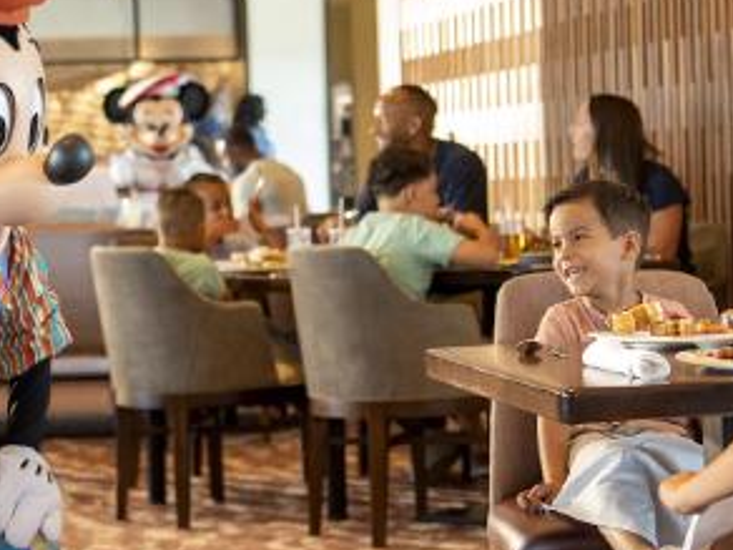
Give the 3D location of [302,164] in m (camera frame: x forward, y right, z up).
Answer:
(17.82, -0.52, 0.90)

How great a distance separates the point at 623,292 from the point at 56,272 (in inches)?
197

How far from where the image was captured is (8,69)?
3349 mm

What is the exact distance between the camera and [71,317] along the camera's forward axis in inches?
338

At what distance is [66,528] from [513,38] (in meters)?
3.50

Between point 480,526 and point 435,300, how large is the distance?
88 cm

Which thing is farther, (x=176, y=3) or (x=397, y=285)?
(x=176, y=3)

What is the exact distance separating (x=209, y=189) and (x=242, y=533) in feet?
9.56

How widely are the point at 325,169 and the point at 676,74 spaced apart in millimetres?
10361

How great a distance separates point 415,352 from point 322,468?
1.50ft

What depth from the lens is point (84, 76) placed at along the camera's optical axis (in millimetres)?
17678

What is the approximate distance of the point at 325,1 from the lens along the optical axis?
17.7 meters

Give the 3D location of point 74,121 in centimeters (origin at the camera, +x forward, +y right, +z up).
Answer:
(1770, -235, 124)

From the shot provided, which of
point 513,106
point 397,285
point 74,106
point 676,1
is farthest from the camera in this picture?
point 74,106

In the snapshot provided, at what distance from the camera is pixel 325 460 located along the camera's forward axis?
6.28 m

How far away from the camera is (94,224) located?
8965 mm

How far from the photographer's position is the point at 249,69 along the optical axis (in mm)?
17580

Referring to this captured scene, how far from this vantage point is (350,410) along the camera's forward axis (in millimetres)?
6021

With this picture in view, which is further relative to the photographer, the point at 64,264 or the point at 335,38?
the point at 335,38

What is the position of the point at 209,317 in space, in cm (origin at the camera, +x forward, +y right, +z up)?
(646, -46, -13)

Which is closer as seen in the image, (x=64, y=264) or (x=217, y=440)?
(x=217, y=440)

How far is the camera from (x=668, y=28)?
761 centimetres

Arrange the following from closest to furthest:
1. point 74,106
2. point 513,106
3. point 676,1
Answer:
point 676,1, point 513,106, point 74,106
